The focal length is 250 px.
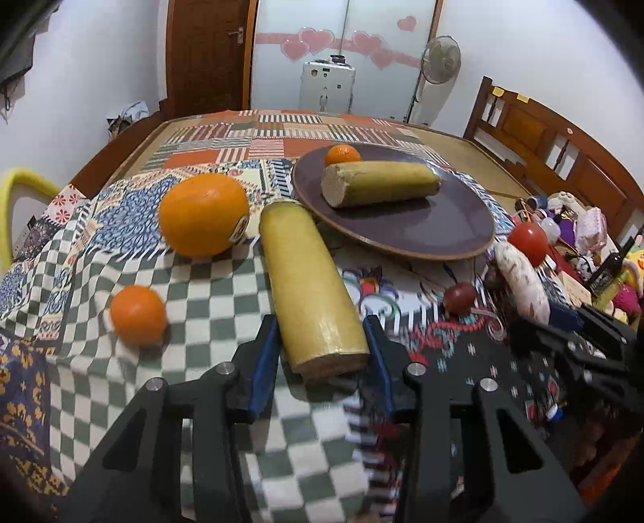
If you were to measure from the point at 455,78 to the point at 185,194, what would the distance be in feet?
6.986

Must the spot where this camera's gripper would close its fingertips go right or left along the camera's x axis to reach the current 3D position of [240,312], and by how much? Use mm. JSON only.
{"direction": "left", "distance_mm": 46}

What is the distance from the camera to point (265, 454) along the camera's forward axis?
8.1cm

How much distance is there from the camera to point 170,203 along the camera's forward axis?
129mm

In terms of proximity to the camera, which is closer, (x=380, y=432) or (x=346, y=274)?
(x=380, y=432)

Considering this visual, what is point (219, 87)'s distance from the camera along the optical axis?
6.225 feet

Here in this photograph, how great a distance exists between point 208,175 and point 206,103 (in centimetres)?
266.9

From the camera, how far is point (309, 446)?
0.086 metres

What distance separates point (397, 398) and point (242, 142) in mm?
877

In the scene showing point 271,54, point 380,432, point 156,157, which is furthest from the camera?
point 271,54

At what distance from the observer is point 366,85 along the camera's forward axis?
1.708 metres

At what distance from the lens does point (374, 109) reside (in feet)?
6.165

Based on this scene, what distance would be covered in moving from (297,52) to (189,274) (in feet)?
6.834

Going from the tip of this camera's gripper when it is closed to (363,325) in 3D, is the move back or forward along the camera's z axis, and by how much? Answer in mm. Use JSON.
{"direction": "back", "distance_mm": 22}

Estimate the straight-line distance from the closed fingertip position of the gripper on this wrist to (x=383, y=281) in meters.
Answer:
0.055

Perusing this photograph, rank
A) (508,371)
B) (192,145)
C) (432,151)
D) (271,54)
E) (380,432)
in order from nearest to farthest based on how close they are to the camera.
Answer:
(380,432) < (508,371) < (192,145) < (432,151) < (271,54)

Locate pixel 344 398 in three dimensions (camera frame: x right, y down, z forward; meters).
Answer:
(0.011, 0.066, 0.105)

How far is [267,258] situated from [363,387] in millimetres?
87

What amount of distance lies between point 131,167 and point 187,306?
82.1 centimetres

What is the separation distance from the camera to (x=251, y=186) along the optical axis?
231 mm

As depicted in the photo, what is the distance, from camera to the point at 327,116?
108.5 centimetres

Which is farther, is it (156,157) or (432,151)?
(432,151)

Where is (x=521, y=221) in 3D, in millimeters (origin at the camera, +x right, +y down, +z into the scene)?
(731, -141, 688)

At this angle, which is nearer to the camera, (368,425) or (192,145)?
(368,425)

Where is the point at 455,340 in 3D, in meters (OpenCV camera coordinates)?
(0.082, 0.050, 0.132)

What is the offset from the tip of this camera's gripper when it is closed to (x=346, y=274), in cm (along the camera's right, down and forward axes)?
(1.6, -2.5, 3.2)

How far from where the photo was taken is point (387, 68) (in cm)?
159.4
